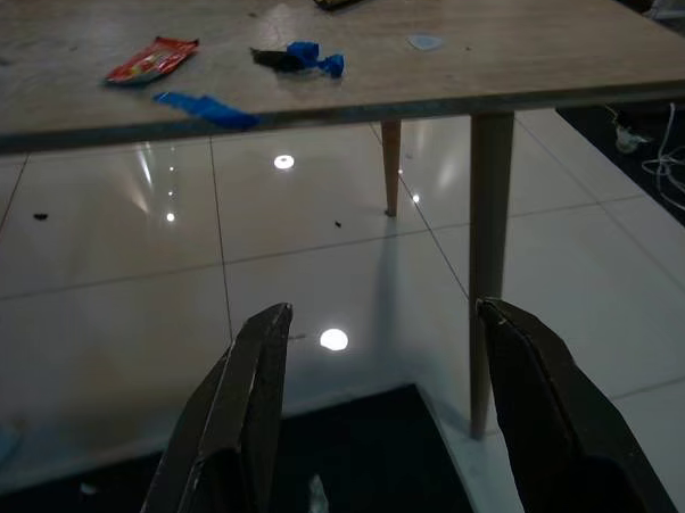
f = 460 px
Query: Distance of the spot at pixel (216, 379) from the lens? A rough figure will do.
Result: Around 0.08m.
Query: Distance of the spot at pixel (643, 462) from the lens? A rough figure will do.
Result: Around 0.07m.
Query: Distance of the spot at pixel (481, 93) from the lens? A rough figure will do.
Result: Around 0.34m.
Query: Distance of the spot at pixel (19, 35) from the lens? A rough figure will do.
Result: Around 0.38m.
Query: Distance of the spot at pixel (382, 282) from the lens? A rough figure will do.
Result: Around 1.07m.
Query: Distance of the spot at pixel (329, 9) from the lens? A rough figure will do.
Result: Around 0.45m.
